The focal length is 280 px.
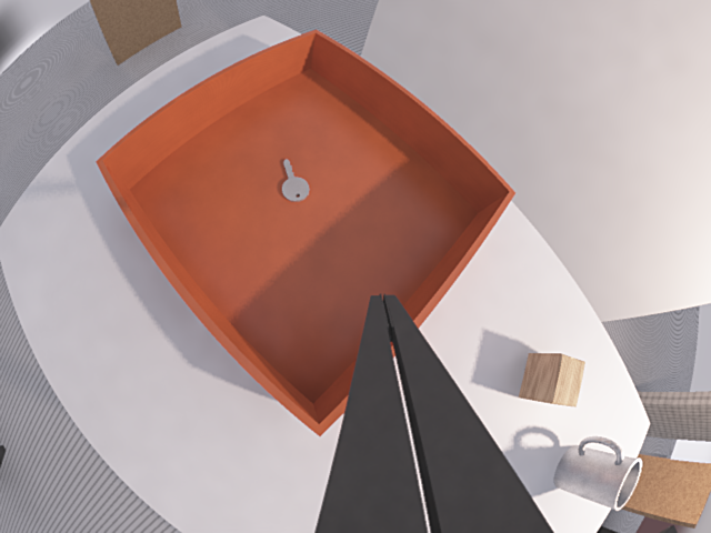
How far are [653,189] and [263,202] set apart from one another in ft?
2.438

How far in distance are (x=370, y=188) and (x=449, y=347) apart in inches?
6.91

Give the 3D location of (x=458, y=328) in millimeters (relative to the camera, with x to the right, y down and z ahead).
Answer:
(102, 61, 266)

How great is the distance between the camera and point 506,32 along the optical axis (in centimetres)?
37.9

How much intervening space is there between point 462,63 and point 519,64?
13.9 cm

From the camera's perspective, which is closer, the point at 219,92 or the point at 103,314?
the point at 103,314

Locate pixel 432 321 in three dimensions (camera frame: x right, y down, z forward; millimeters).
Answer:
(74, 53, 262)

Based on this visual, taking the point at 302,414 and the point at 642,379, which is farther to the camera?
the point at 642,379

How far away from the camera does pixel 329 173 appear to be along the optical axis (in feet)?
0.889

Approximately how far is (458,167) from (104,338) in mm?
395

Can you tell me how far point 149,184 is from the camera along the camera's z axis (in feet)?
0.748

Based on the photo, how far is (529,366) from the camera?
267 mm

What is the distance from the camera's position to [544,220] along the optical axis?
66.9 cm

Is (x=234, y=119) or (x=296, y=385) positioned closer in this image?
(x=296, y=385)

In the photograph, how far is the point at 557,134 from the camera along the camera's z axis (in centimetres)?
47.4

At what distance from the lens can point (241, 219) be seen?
0.242 meters

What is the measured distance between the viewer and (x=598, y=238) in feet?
1.828
